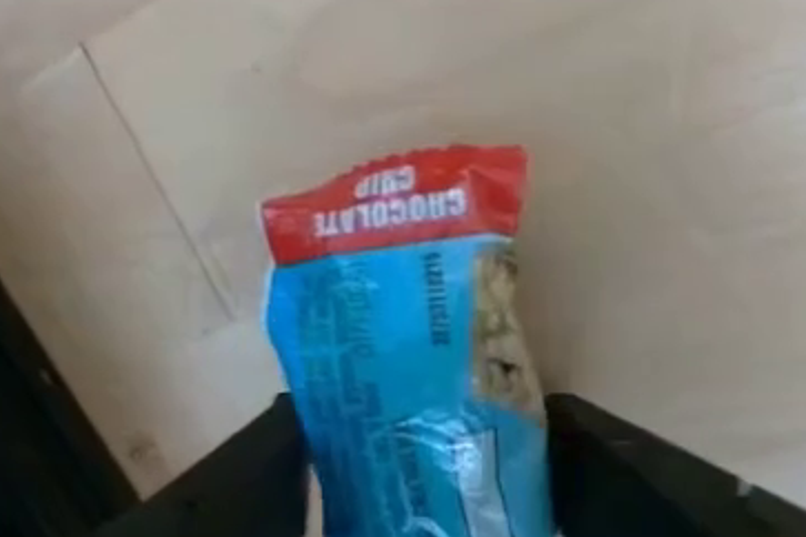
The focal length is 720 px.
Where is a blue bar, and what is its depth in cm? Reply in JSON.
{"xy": [411, 418], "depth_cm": 8.5}
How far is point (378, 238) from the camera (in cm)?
8.3
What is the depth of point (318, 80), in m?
0.100
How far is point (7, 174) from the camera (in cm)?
11.6
